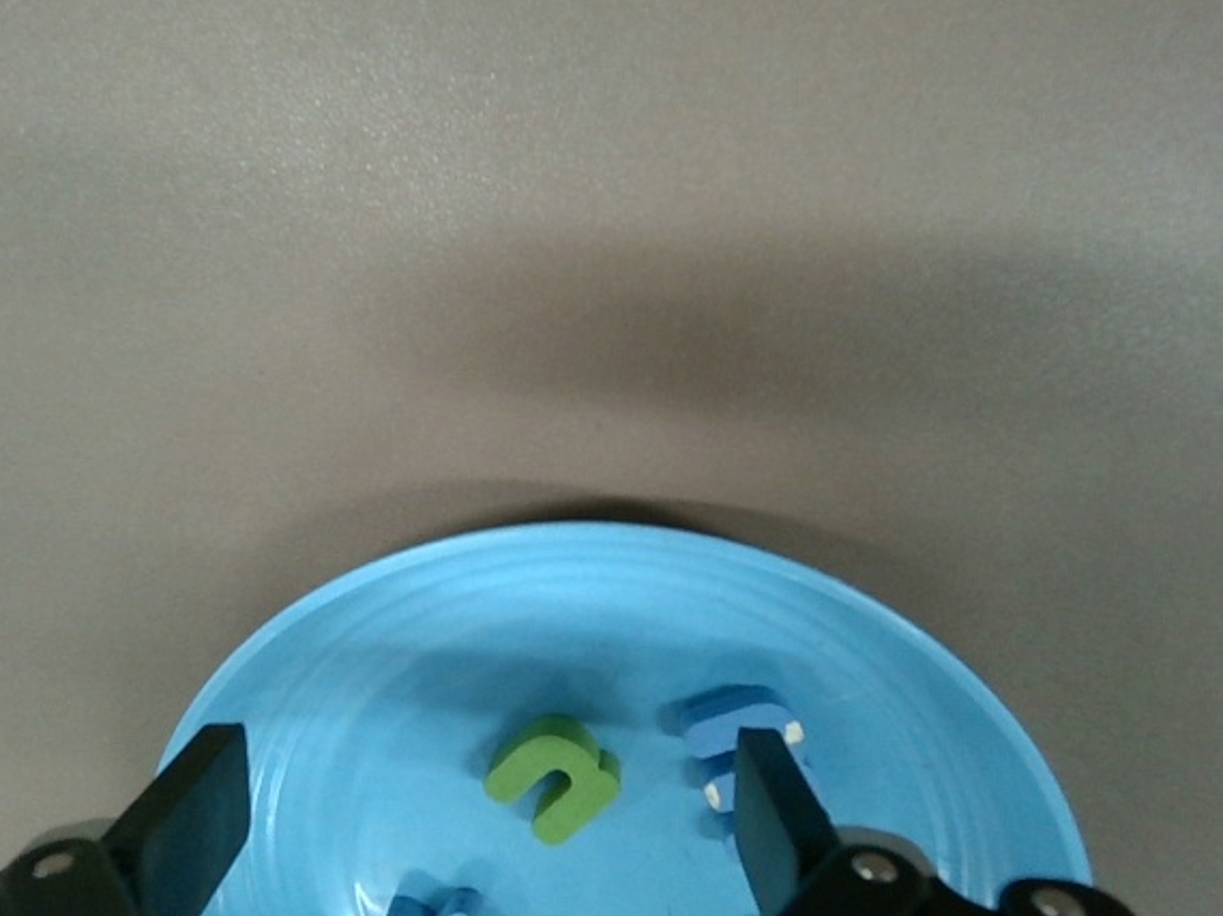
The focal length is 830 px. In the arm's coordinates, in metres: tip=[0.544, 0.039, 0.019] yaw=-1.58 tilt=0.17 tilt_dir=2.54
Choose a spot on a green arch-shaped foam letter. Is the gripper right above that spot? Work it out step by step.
Green arch-shaped foam letter: pixel (554, 775)
Going straight down, the gripper lands at: (507, 712)
Error right in the image ≈ 0.010 m
Error up in the image ≈ -0.015 m
Image right, in the arm's axes = (cos(yaw), sin(yaw)) = (cos(-1.58), sin(-1.58)) = (-0.009, -1.000)
Image up, in the arm's axes = (-sin(yaw), cos(yaw)) = (1.000, -0.009)
Move = error right * image right + error up * image up = 0.010 * (-0.009, -1.000) + (-0.015) * (1.000, -0.009) = (-0.015, -0.010) m
Goal = tip + move = (0.544, 0.039) + (-0.015, -0.010) = (0.529, 0.029) m
Length of the move = sqrt((-0.015)^2 + (-0.010)^2) = 0.018 m
Lined up (within 0.02 m)? 0.018 < 0.02, so yes
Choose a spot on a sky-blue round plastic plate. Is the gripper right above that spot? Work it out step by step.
Sky-blue round plastic plate: pixel (923, 676)
Going straight down, the gripper lands at: (507, 712)
Error right in the image ≈ 0.083 m
Error up in the image ≈ 0.020 m
Image right, in the arm's axes = (cos(yaw), sin(yaw)) = (cos(-1.58), sin(-1.58)) = (-0.009, -1.000)
Image up, in the arm's axes = (-sin(yaw), cos(yaw)) = (1.000, -0.009)
Move = error right * image right + error up * image up = 0.083 * (-0.009, -1.000) + 0.020 * (1.000, -0.009) = (0.019, -0.083) m
Goal = tip + move = (0.544, 0.039) + (0.019, -0.083) = (0.563, -0.044) m
Length of the move = sqrt(0.019^2 + (-0.083)^2) = 0.085 m
Lined up (within 0.02 m)? 0.085 >= 0.02, so no
